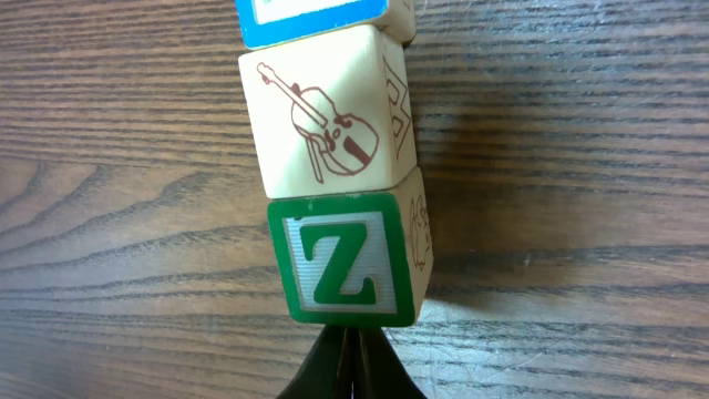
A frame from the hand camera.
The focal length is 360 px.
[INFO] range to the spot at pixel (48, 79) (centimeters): 13.2
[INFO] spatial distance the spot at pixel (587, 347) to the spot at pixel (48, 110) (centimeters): 19.8
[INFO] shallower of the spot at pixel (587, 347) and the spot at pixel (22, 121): spot at pixel (587, 347)
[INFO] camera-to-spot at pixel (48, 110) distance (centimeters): 13.6
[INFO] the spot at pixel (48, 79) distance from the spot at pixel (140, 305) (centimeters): 9.3
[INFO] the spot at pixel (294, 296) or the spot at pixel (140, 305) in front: spot at pixel (294, 296)
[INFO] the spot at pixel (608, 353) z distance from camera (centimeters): 9.4
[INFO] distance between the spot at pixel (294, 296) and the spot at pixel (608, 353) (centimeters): 8.4
